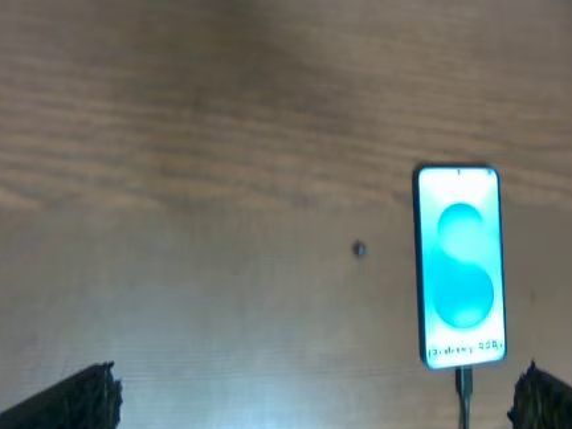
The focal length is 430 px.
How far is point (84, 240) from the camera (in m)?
0.278
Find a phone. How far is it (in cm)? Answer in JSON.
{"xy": [456, 187], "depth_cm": 34.4}
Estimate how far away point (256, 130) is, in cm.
31.1
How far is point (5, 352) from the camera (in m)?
0.264
